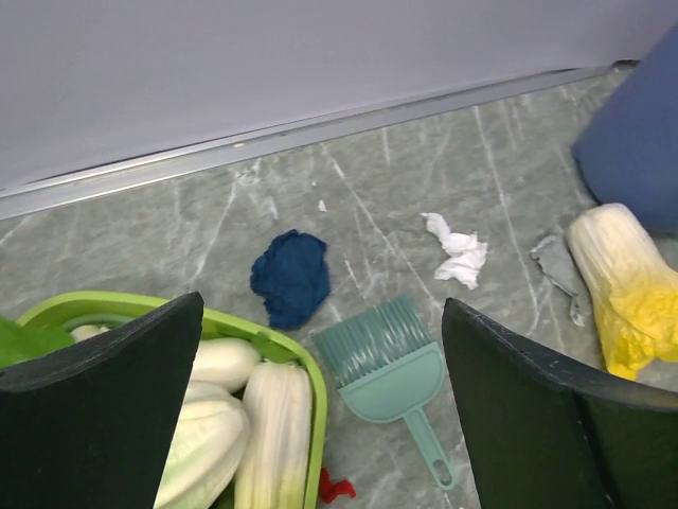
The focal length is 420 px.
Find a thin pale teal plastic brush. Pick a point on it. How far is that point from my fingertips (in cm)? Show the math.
Where the fingertips would meet: pixel (321, 306), depth: about 14.9 cm
Thin pale teal plastic brush: pixel (382, 355), depth: about 44.9 cm
Forward = object depth - fingertip depth = 44.9 - 14.9 = 30.0 cm
Right of the fingertips: about 5.5 cm
Down from the fingertips: about 8.9 cm
Straight-line distance = sqrt(forward^2 + right^2 + down^2) = sqrt(30.0^2 + 5.5^2 + 8.9^2) = 31.8 cm
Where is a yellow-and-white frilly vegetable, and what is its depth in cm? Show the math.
Location: (631, 283)
Opposite edges: (606, 205), (653, 357)
Size in the image = sqrt((653 - 606)^2 + (357 - 205)^2) = 159 px
True size: about 17.7 cm
Depth = focal length * true size / size in the image = 420 * 17.7 / 159 = 46.8 cm
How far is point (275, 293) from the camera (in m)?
0.455
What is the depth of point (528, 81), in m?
0.641
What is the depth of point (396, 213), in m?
0.521
